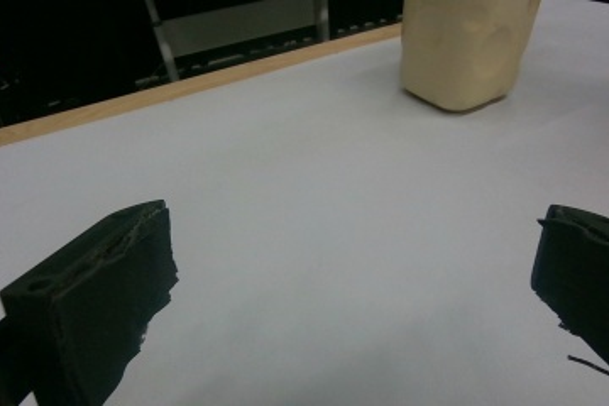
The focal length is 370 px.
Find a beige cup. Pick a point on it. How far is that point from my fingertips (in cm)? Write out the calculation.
Where the fingertips would meet: at (349, 227), depth ~ 11.4 cm
Beige cup: at (466, 36), depth ~ 26.7 cm
Forward = object depth - fingertip depth = 26.7 - 11.4 = 15.3 cm
Right of the fingertips ~ 9.8 cm
Down from the fingertips ~ -13.0 cm
Distance = sqrt(forward**2 + right**2 + down**2) = sqrt(15.3**2 + 9.8**2 + (-13.0)**2) = 22.3 cm
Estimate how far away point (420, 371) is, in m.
0.156
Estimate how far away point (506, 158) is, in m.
0.264
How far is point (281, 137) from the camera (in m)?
0.304
